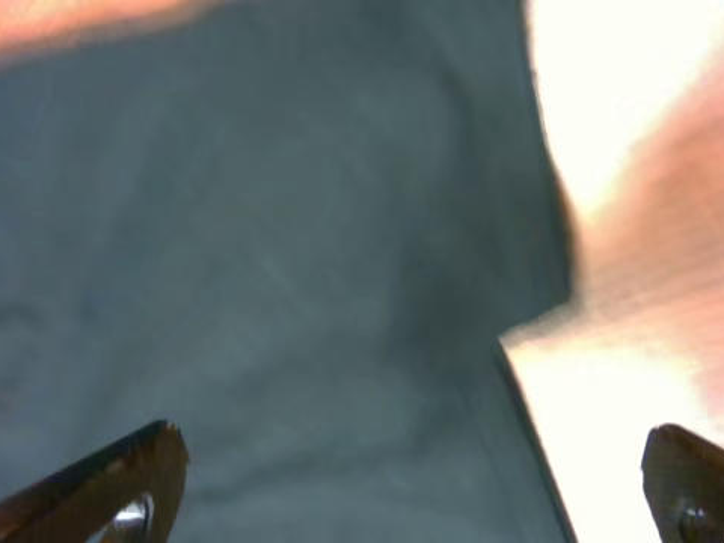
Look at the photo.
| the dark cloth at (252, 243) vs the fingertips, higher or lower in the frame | Higher. |
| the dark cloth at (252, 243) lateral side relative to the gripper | Left. |
